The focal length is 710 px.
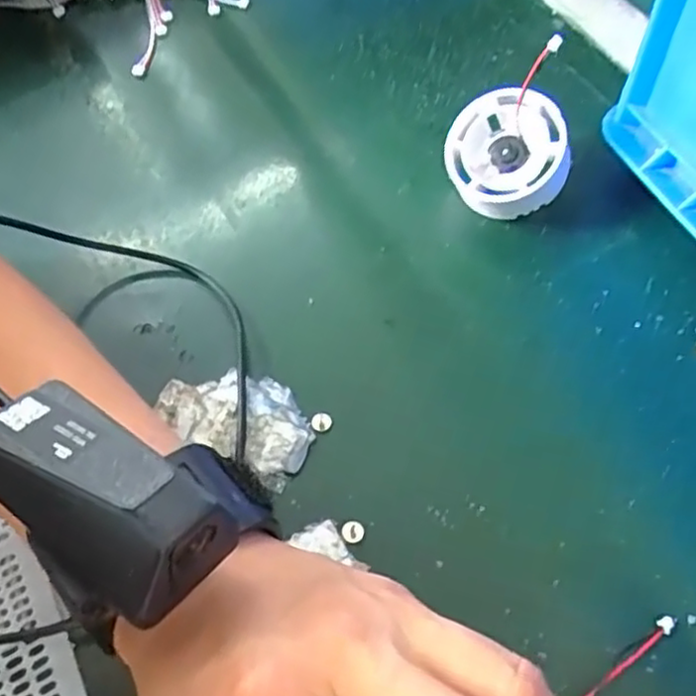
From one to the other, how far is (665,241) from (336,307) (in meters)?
0.157

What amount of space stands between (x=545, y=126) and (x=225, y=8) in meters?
0.235

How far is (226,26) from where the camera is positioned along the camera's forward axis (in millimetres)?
440

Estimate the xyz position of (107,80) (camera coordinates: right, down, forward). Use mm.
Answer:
(-139, -155, 411)

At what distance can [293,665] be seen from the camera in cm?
14.8

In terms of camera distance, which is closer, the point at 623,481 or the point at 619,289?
the point at 623,481

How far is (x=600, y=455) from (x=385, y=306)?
116 millimetres

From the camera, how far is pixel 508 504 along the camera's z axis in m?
0.272

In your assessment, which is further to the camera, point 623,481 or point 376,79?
point 376,79

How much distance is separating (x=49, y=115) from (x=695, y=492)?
0.380 meters

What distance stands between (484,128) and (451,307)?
8.8 centimetres

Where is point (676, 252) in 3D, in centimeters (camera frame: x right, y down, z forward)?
(15.1, -4.4, 32.6)

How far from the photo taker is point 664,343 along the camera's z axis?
30.8 centimetres

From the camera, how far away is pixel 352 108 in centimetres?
40.6

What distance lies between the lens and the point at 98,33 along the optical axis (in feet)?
1.426

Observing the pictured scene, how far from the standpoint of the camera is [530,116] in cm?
32.2

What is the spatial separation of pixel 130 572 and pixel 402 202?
0.812 ft

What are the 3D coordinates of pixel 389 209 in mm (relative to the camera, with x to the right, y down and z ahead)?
(21, -70, 359)

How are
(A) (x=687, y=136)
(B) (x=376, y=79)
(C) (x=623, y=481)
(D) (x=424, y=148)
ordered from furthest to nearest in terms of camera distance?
1. (B) (x=376, y=79)
2. (D) (x=424, y=148)
3. (A) (x=687, y=136)
4. (C) (x=623, y=481)

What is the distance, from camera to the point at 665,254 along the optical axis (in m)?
0.329

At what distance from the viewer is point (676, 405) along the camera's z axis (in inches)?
11.54

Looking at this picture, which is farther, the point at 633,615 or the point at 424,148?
the point at 424,148

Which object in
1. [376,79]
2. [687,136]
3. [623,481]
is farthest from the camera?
[376,79]
